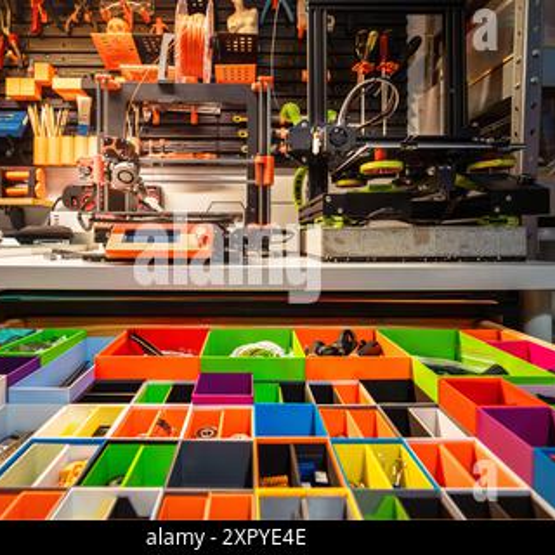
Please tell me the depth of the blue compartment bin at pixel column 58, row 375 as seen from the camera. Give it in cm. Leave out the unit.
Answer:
76.9
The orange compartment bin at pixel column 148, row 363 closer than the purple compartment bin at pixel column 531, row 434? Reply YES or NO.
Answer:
NO
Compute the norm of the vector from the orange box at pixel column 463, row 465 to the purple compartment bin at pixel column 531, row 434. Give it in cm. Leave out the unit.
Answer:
8.9
